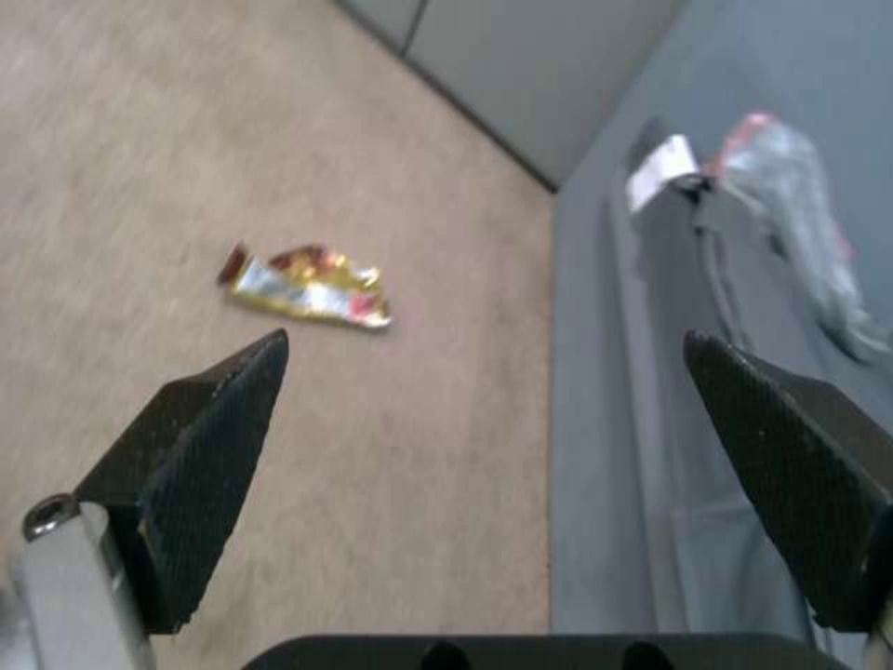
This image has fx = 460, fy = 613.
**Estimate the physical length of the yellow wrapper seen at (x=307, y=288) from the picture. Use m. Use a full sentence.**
At full length, the yellow wrapper seen at (x=307, y=288) measures close to 0.210 m.

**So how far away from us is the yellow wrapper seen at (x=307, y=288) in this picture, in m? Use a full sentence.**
The camera is separated from the yellow wrapper seen at (x=307, y=288) by 0.591 m.

